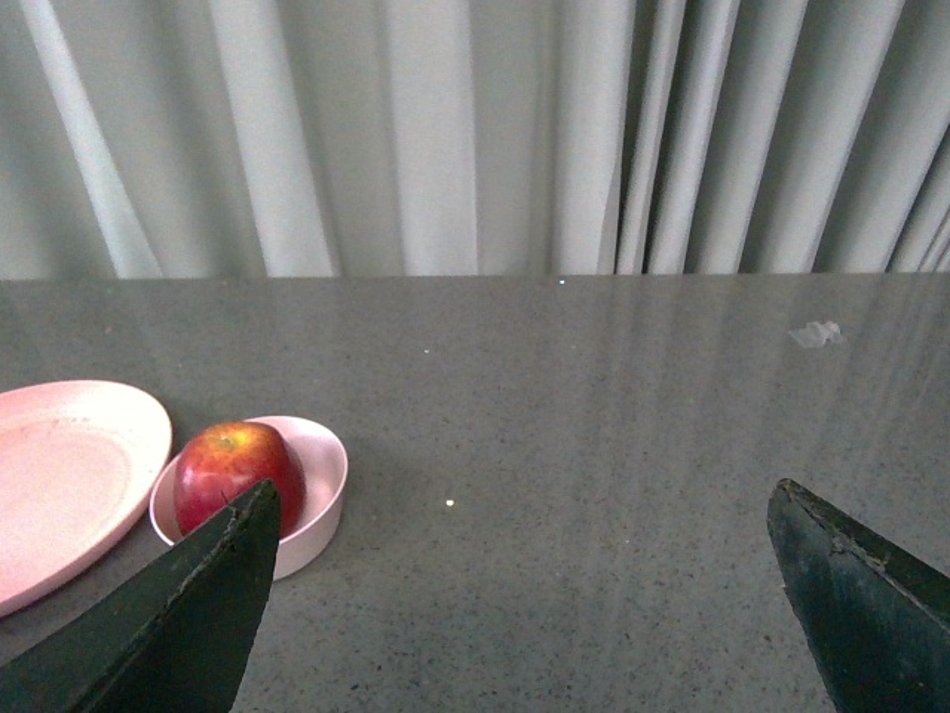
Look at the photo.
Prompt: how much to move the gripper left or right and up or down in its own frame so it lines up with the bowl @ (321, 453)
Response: 11.8cm to the left and 19.6cm down

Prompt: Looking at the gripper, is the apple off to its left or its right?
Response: Left

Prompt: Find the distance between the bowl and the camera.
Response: 41.9cm

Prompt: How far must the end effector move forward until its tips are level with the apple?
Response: 20.0cm

